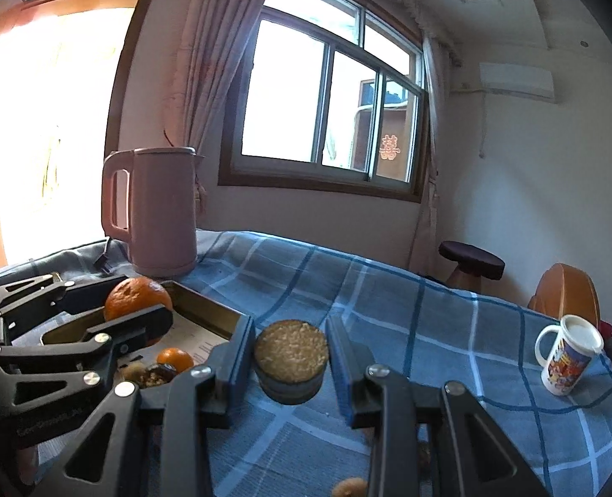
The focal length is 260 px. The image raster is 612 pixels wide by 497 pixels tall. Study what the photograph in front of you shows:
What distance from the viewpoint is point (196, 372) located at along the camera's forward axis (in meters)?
0.07

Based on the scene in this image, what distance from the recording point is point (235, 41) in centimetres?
83.6

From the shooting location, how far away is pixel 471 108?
191.7 cm

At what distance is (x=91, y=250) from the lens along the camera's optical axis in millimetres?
388

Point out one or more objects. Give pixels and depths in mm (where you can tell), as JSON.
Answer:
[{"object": "printed mug", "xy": [568, 357]}, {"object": "small tan fruit", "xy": [348, 491]}, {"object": "tray", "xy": [211, 310], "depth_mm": 289}]

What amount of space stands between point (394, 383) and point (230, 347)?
6.1cm

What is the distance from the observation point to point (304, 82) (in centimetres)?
134.3

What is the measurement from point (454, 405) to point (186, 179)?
18.19 inches

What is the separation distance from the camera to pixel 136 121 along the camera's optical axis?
82.9 cm

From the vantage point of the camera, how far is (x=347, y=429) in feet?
0.61

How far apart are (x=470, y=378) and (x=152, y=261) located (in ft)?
1.73

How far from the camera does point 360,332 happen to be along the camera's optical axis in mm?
333

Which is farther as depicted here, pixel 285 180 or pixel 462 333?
pixel 285 180

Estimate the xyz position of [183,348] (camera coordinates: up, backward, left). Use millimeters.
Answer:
(-114, -253, 137)

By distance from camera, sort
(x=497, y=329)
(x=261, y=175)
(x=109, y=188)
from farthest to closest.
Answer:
(x=261, y=175)
(x=109, y=188)
(x=497, y=329)

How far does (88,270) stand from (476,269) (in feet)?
7.24

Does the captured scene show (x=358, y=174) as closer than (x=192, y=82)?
No

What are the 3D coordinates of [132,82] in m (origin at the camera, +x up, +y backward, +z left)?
(0.722, -0.746, 0.719)
